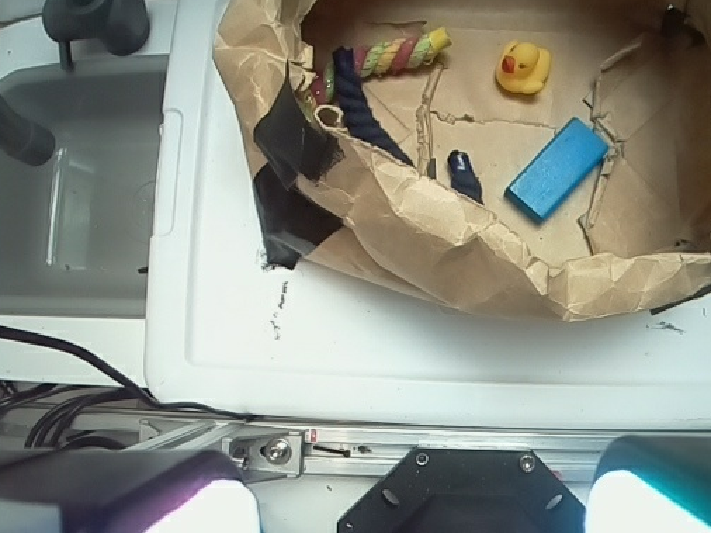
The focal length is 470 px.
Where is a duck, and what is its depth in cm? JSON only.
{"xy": [524, 69], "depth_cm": 27.2}
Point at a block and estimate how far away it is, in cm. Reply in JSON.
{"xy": [558, 170], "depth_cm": 27.5}
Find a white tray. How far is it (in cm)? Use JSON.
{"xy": [443, 350], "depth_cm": 27.9}
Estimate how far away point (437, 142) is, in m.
0.29
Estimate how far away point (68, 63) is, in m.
0.30
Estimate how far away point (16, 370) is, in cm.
28.6
